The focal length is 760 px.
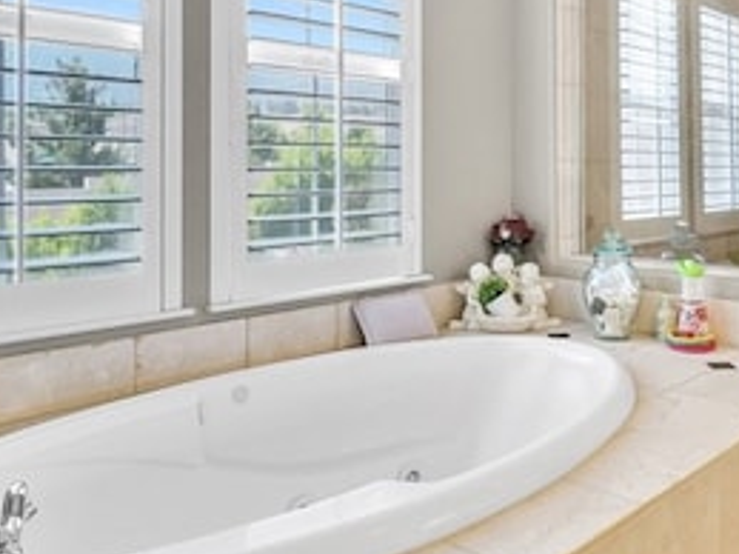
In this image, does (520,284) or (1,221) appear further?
(520,284)

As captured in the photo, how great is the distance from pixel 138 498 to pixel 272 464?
330 mm

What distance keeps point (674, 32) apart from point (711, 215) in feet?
2.40

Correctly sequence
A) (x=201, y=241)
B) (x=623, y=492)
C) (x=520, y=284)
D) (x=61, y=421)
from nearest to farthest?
(x=623, y=492) → (x=61, y=421) → (x=201, y=241) → (x=520, y=284)

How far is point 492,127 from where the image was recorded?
9.42 ft

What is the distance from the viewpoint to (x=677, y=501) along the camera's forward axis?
1.39m

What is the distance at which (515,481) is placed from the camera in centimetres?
137

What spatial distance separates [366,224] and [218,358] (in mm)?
624

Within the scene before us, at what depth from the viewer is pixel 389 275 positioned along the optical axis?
264 cm

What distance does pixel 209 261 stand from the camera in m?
2.25

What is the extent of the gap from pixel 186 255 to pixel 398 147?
2.60ft

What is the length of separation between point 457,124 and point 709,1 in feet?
3.41

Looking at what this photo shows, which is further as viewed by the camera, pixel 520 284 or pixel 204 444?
pixel 520 284

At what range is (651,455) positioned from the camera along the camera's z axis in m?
1.52

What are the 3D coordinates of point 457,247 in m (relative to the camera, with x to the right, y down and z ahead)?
(0.35, -0.12, 2.84)

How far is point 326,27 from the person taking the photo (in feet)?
7.74

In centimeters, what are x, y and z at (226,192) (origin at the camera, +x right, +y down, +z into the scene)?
(-37, -25, 224)

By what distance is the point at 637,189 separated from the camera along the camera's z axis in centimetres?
274

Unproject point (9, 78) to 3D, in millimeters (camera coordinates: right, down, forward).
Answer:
(-775, -463, 1888)

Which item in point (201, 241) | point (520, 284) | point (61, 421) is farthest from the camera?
point (520, 284)

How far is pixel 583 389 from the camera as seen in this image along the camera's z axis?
1.99m

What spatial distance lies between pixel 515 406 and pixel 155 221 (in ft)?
3.62
